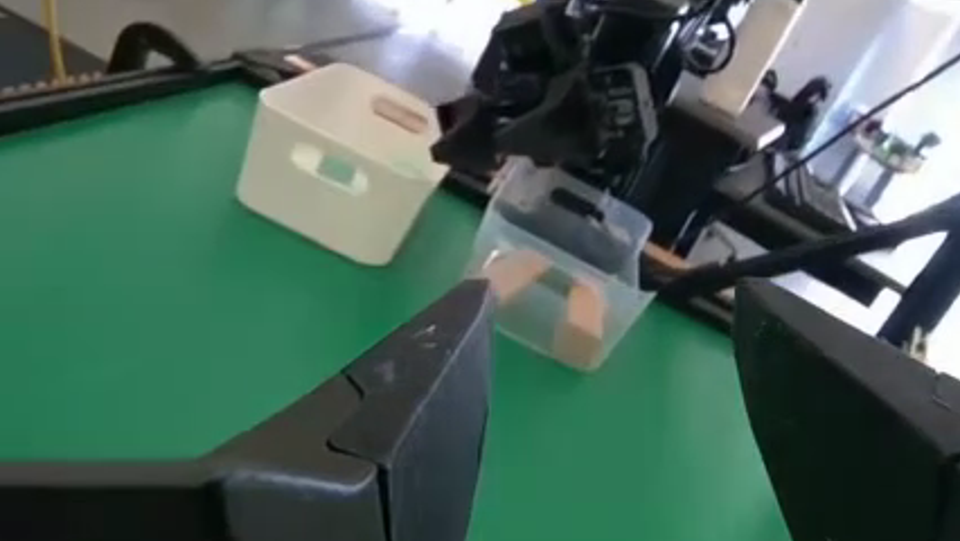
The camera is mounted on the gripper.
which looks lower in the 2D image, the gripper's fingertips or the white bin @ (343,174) The gripper's fingertips are lower in the 2D image.
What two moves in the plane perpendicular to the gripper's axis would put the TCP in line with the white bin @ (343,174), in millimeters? The alignment correction needed for the white bin @ (343,174) in gripper coordinates is 153 millimeters left and 109 millimeters down.
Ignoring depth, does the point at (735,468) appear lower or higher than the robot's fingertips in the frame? The point at (735,468) is lower in the frame.
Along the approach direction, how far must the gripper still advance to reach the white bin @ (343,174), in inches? About 15.5 inches.
